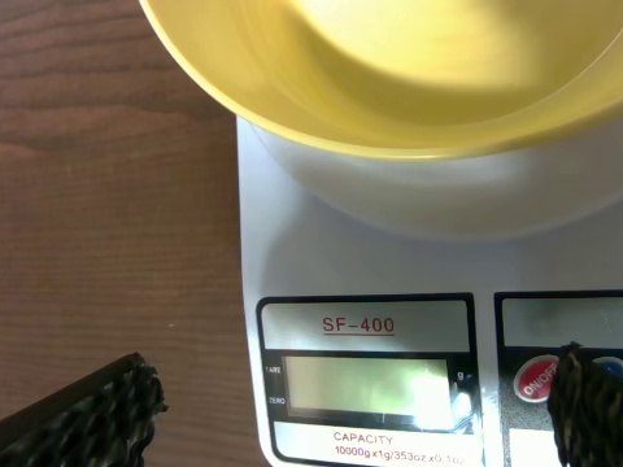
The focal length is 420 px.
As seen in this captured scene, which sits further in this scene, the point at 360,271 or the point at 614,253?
the point at 360,271

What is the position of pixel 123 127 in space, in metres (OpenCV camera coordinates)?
(-0.081, -0.046, 0.193)

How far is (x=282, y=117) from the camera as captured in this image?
73mm

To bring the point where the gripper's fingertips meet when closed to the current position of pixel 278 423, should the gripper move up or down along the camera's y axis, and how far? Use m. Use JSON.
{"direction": "down", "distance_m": 0.029}

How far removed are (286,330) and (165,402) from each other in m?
0.077

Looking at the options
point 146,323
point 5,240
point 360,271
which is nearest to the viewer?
point 360,271

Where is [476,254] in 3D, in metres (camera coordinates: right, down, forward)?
(0.046, 0.006, 0.112)

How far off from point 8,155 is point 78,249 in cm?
6.6

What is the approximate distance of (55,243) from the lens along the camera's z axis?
0.675 feet

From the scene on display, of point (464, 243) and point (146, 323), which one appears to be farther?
point (146, 323)

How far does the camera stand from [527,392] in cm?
10.9

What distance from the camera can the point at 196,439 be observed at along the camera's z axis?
17.2 centimetres

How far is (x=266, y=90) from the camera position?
0.085m

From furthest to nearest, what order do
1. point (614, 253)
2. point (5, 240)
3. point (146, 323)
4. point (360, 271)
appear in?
point (5, 240), point (146, 323), point (360, 271), point (614, 253)

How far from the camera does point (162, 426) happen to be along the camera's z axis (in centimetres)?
17.8

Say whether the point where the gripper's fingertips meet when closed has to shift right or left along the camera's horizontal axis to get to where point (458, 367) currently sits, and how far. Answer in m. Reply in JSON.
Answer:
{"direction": "right", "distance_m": 0.033}

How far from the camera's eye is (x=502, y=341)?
11.0 cm

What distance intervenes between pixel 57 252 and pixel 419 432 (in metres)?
0.177

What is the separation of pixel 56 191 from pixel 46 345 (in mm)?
71

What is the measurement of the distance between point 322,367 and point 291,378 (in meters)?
0.012

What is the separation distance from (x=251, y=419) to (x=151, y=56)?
0.513 feet

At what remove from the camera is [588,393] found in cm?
7.6

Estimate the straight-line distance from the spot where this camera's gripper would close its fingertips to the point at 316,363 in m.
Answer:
0.039

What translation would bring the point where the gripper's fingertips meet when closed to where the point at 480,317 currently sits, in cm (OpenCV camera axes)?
(3.8, -1.1, 1.7)

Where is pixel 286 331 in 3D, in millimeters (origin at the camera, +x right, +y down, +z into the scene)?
(-8, 31, 135)

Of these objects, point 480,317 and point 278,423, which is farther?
point 278,423

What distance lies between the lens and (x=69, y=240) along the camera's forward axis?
202 mm
